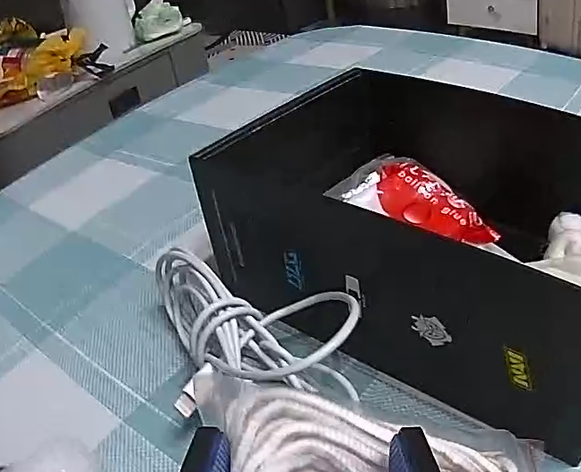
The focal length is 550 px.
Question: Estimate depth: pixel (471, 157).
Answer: Estimated at 10.5in.

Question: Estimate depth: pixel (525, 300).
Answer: Estimated at 5.6in.

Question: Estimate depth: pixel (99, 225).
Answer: Estimated at 13.3in.

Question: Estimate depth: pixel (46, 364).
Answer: Estimated at 9.4in.

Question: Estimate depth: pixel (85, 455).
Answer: Estimated at 6.8in.

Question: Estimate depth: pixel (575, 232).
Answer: Estimated at 7.7in.

